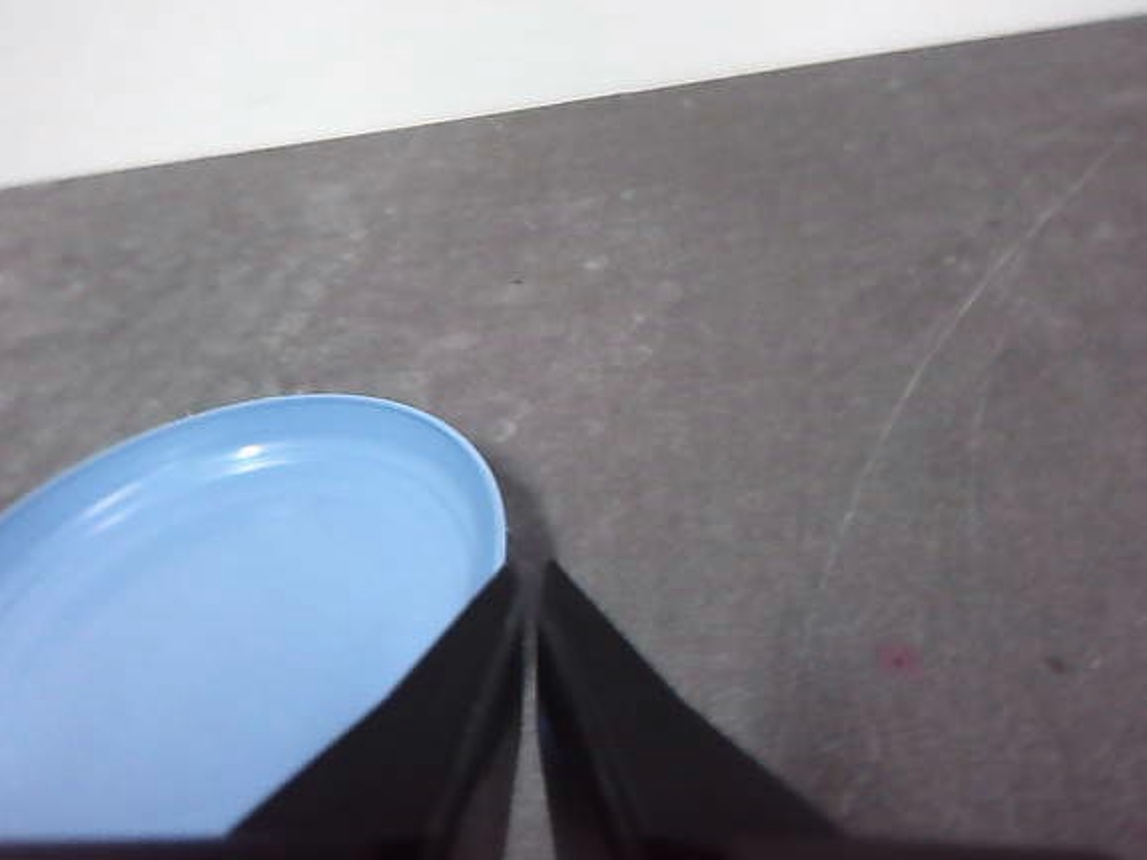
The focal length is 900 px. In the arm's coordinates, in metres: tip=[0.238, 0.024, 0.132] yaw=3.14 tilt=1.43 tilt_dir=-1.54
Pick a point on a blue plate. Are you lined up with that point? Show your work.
Blue plate: pixel (192, 643)
Going straight down, the gripper lands: below the picture
Offset right in the picture ≈ -0.137 m
Offset up in the picture ≈ 0.120 m
Picture right, in the arm's axes = (cos(yaw), sin(yaw)) = (cos(3.14), sin(3.14)) = (-1.000, 0.002)
Picture up, in the arm's axes = (-sin(yaw), cos(yaw)) = (-0.002, -1.000)
Move = offset right × picture right + offset up × picture up = -0.137 × (-1.000, 0.002) + 0.120 × (-0.002, -1.000) = (0.137, -0.120) m
Target = tip + move = (0.238, 0.024) + (0.137, -0.120) = (0.375, -0.096) m
Distance to move = √(0.137² + (-0.120)²) = 0.182 m
Lined up (within 0.02 m)? 0.182 ≥ 0.02, so no
